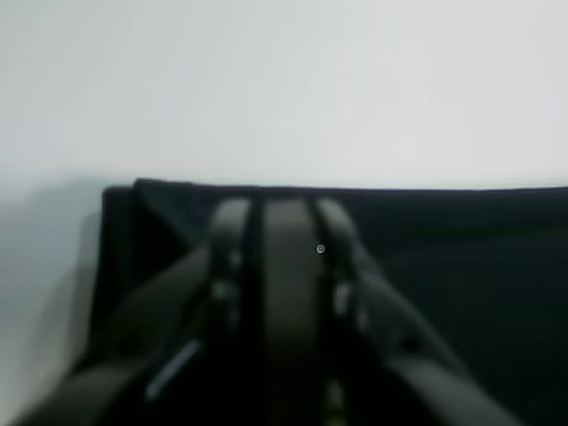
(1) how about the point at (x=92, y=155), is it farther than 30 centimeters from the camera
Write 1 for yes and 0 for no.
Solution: 0
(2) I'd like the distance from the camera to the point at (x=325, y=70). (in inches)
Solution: 9.1 inches from the camera.
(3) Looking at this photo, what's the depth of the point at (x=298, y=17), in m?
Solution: Roughly 0.235 meters from the viewpoint.
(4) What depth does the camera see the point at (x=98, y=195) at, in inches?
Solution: Around 8.4 inches.
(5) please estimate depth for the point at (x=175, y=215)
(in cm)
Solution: 19.7 centimeters from the camera.
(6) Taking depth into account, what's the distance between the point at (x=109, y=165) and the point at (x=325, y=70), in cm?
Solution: It comes to 8.0 centimeters.
